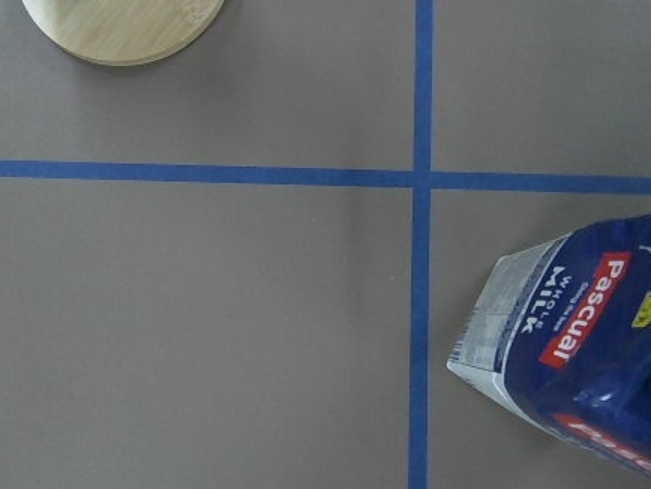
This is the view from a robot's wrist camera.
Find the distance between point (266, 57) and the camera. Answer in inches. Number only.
15.9
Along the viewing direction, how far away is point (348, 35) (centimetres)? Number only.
40.8
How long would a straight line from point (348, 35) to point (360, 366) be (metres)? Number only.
0.190
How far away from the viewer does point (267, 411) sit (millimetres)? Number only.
381
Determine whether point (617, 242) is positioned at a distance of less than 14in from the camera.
Yes.
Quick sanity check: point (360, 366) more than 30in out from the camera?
No.
